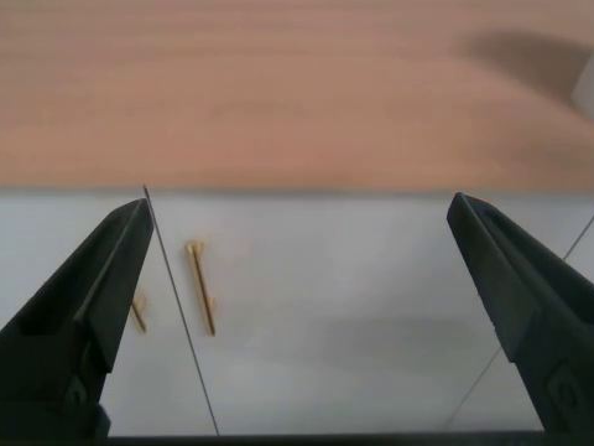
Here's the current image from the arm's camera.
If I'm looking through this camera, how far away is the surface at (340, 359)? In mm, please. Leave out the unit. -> 573
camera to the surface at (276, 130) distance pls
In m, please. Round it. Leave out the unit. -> 0.36
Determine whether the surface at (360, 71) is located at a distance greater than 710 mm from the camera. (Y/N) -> N
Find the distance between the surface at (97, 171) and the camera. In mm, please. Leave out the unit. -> 313
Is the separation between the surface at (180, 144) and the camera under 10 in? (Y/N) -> N
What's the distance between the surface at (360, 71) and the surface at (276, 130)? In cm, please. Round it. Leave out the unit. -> 16
